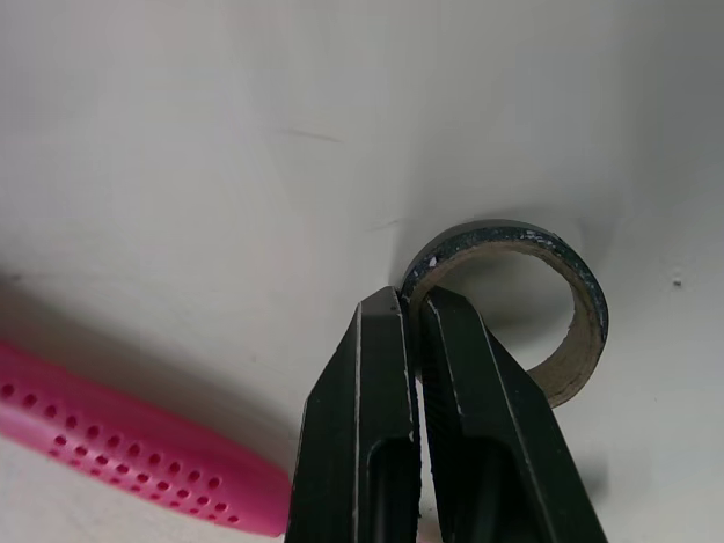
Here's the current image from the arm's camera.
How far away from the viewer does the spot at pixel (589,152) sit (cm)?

I'd estimate 8.4 centimeters.

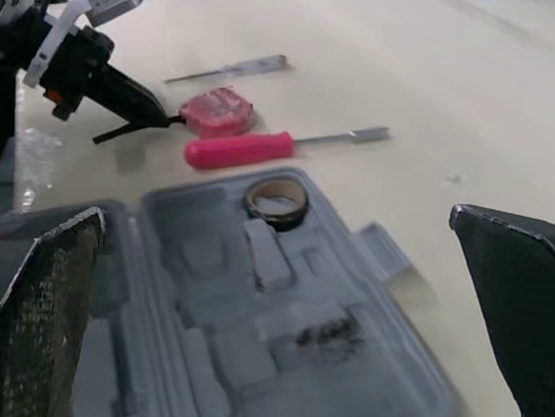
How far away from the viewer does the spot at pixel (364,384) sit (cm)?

I'd estimate 25.2 centimeters.

